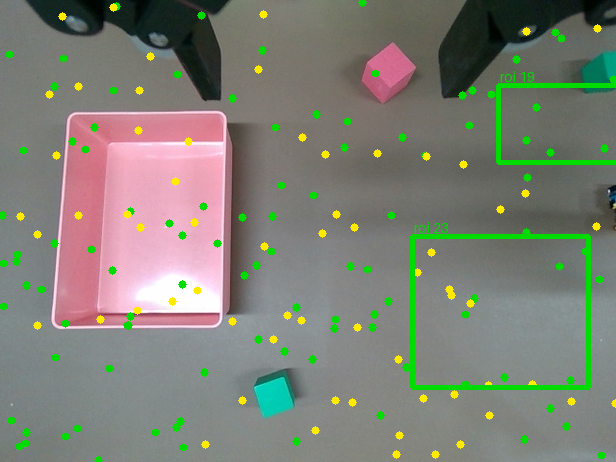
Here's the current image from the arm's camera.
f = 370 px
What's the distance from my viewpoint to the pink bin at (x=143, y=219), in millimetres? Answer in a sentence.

It's roughly 639 mm from the lens.

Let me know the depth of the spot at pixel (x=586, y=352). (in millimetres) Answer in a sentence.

It's roughly 617 mm from the lens.

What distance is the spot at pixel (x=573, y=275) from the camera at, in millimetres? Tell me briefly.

Looks like 634 mm.

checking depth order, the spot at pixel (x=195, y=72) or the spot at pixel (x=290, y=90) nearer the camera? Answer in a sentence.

It's the spot at pixel (x=195, y=72).

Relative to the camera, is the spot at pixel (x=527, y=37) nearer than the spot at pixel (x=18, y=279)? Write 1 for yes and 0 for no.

1

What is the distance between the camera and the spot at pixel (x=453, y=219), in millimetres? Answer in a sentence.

The spot at pixel (x=453, y=219) sits about 645 mm away.

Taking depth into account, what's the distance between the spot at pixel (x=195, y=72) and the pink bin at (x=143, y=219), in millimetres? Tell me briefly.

~571 mm

